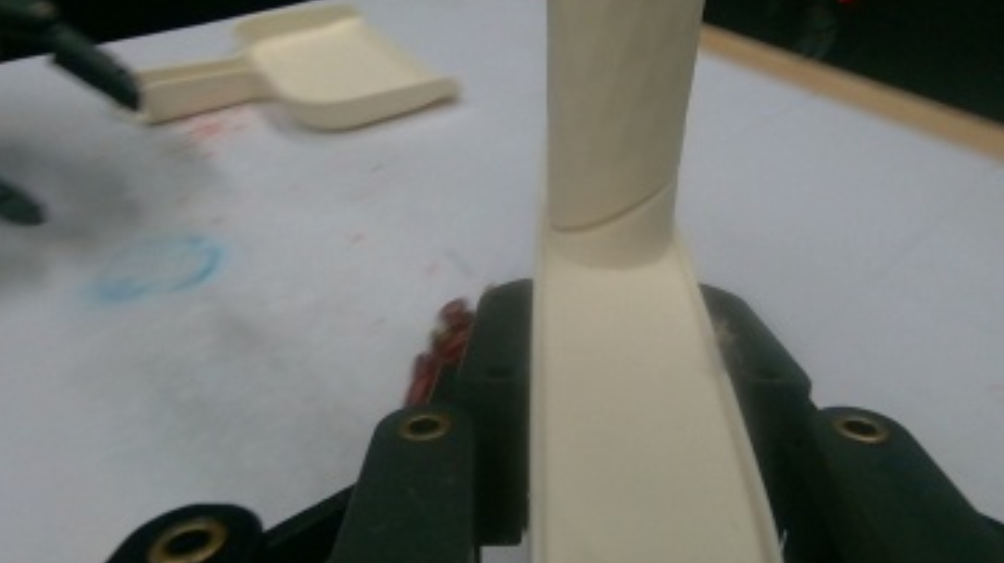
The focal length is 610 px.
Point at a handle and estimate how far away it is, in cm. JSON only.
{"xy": [185, 90], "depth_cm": 35.8}
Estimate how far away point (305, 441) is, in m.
0.203
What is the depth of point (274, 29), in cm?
44.7
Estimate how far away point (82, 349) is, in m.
0.231
